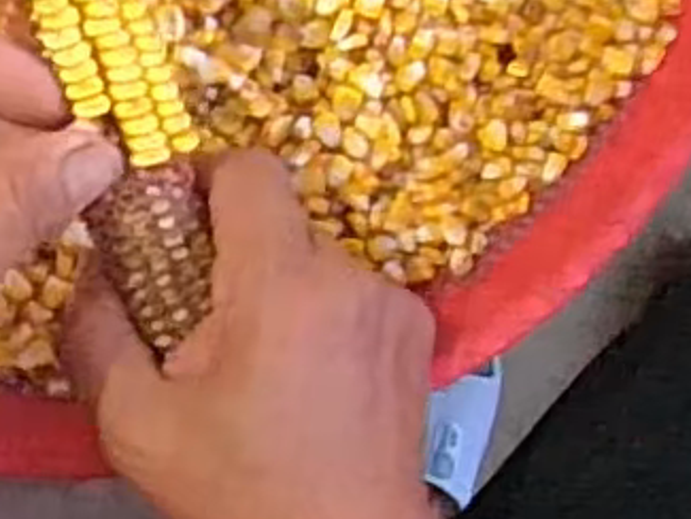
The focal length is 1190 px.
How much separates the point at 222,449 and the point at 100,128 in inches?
3.44

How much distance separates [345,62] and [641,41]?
4.03 inches

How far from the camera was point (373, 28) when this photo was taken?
41.1 centimetres

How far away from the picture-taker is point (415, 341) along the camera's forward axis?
1.110 feet

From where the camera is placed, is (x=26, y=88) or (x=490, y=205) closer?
(x=26, y=88)

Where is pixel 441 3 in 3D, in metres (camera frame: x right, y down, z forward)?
(0.033, -0.087, 0.412)

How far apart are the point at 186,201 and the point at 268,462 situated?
73mm

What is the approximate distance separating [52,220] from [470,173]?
167mm

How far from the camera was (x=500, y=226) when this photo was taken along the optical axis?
413 millimetres

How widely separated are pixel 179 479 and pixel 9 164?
90 mm

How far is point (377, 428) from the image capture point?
0.320 m

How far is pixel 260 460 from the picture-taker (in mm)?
303

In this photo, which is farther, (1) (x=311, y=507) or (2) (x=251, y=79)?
(2) (x=251, y=79)

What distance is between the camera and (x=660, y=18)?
0.414 metres

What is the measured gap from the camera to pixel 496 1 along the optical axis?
0.417m

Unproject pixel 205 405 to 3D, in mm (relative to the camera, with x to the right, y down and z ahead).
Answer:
(-36, 38, 307)

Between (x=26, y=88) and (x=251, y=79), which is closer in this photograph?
(x=26, y=88)

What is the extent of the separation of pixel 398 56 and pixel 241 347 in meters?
0.146

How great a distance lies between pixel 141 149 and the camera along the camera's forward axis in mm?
306

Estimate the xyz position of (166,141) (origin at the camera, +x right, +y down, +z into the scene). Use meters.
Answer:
(-0.045, -0.030, 0.308)

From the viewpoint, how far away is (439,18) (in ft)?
1.357
